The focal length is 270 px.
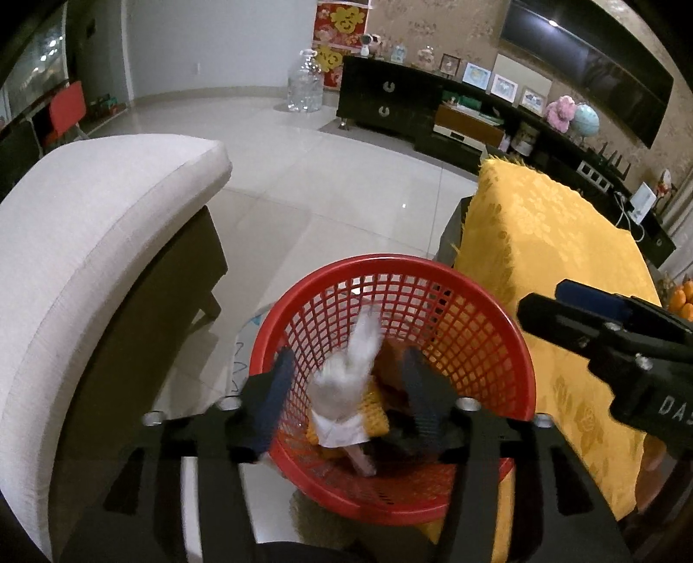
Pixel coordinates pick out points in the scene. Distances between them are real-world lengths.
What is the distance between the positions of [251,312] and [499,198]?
57.6cm

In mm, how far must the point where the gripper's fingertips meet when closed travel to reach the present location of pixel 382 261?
121

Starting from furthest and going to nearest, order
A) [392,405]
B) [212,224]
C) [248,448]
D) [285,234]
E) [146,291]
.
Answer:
[285,234] > [212,224] > [146,291] > [392,405] > [248,448]

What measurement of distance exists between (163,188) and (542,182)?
0.68m

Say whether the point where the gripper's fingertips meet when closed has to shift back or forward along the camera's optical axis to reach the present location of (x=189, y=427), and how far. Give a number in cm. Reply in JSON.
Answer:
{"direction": "back", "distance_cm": 6.5}

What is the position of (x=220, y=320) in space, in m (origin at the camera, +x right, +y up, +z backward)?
(-0.308, -0.078, -0.598)

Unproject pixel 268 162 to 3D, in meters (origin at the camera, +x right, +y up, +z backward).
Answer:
(-0.334, 0.536, -1.018)

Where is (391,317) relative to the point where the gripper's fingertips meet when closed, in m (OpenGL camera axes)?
(0.046, 0.005, -0.142)

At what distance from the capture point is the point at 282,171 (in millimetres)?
983

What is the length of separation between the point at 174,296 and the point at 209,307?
0.672 feet

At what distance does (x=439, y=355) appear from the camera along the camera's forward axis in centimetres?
26.7

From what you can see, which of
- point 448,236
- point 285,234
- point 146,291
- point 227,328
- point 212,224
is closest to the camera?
point 146,291

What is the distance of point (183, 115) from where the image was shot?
4.589 ft

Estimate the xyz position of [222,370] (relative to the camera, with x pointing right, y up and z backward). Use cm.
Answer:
(-27.5, -18.2, -52.9)

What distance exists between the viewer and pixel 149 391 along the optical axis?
0.35 metres

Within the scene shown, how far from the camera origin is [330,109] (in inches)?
57.51

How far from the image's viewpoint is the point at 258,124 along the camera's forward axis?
127.1 cm

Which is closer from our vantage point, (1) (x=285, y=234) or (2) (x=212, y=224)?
(2) (x=212, y=224)

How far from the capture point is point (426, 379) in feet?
0.29

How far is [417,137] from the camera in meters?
1.18

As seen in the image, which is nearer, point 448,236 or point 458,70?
point 448,236

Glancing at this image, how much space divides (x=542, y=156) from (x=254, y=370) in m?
1.53

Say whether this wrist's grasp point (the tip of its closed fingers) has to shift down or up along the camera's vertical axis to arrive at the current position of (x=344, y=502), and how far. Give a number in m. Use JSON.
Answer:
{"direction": "down", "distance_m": 0.081}

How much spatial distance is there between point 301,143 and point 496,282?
1171mm

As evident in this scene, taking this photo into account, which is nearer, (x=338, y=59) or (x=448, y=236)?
(x=448, y=236)

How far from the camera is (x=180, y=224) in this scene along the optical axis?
0.31 meters

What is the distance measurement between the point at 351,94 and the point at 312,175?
0.56 metres
